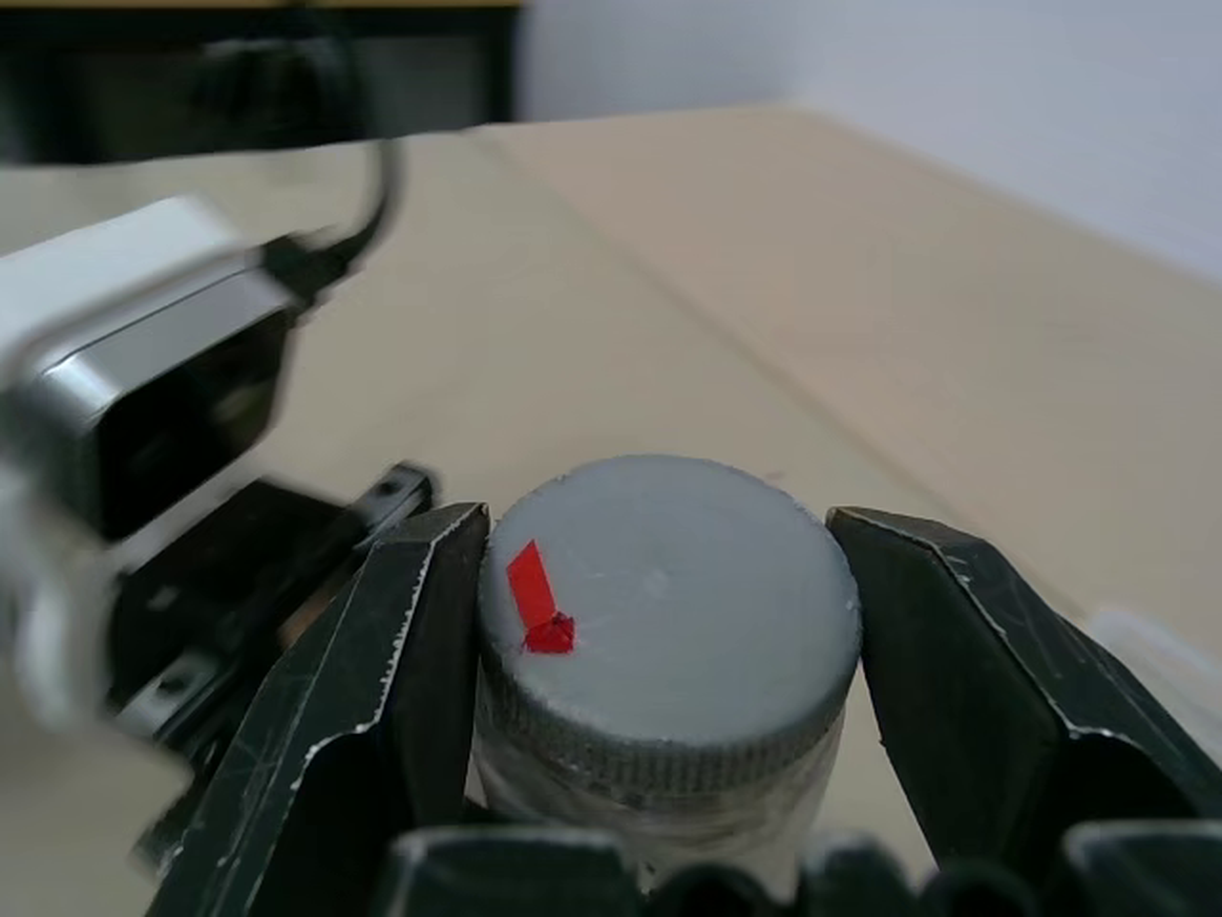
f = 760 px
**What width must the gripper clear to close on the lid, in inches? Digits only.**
1.7

